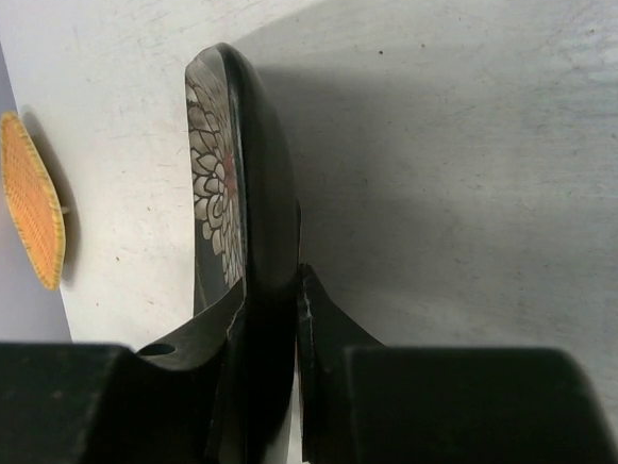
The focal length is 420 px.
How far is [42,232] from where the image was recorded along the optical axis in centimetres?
54.1

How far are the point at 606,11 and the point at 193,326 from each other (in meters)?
0.138

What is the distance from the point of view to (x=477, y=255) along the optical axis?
158mm

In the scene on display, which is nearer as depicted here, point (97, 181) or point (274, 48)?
point (274, 48)

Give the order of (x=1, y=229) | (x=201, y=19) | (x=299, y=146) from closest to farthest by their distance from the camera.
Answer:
1. (x=299, y=146)
2. (x=201, y=19)
3. (x=1, y=229)

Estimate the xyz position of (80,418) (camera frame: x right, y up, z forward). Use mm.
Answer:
(-17, -14, 31)

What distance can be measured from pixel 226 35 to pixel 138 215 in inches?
7.47

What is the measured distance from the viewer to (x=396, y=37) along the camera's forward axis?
0.159 m

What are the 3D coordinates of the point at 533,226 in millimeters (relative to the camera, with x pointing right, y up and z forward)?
(76, 2, 142)

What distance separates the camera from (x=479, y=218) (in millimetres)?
154

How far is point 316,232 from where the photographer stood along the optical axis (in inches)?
8.41

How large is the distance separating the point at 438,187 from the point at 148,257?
0.278 m

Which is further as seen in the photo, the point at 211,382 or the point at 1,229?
the point at 1,229

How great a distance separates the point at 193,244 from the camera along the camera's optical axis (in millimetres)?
302

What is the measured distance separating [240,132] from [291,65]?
0.109m

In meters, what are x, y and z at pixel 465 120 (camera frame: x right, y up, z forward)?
(0.056, 0.040, 0.149)

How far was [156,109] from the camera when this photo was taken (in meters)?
0.293

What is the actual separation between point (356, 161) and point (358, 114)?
0.020 m

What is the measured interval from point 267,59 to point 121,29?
0.162 metres

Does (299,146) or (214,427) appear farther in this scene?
(299,146)

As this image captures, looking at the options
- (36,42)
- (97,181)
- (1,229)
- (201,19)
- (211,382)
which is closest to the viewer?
(211,382)

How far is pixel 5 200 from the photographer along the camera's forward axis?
23.30 inches

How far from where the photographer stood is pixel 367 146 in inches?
7.09
